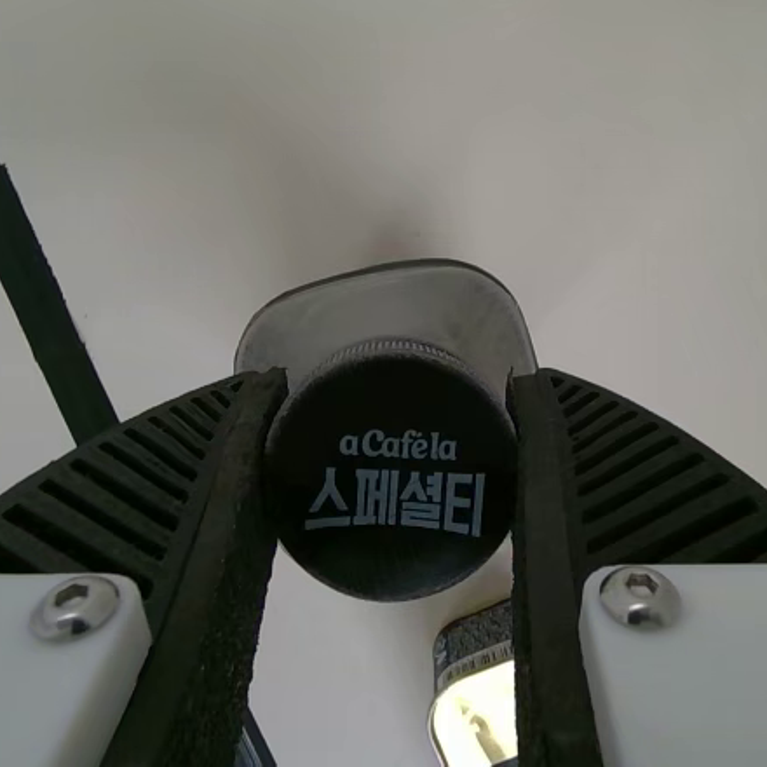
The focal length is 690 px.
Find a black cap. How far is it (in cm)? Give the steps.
Location: (391, 532)
Edges: (390, 340), (390, 600)
Size in pixels = 600 - 340 = 260 px
True size ~ 3.7 cm
Depth = focal length * true size / size in pixels = 690 * 3.7 / 260 = 9.8 cm
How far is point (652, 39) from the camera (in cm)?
25.8
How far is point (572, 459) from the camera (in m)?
0.093
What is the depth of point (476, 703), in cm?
22.8
